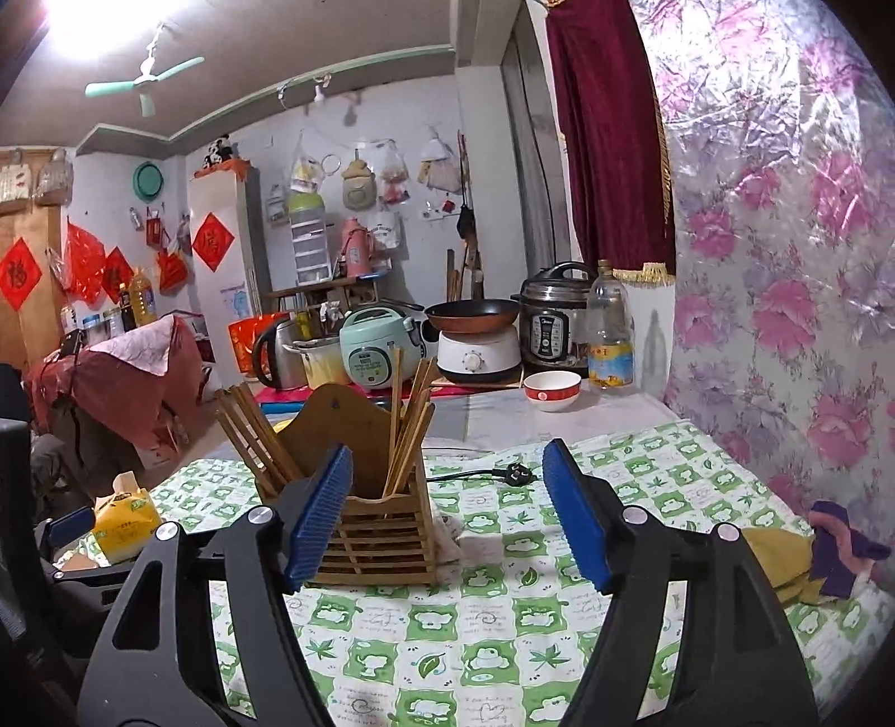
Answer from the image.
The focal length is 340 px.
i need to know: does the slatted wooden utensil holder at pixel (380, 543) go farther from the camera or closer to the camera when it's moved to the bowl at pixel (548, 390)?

farther

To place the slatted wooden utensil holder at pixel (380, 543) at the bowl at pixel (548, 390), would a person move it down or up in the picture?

up

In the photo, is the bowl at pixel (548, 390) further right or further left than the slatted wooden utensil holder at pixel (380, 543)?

right

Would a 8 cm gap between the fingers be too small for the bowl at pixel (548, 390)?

yes

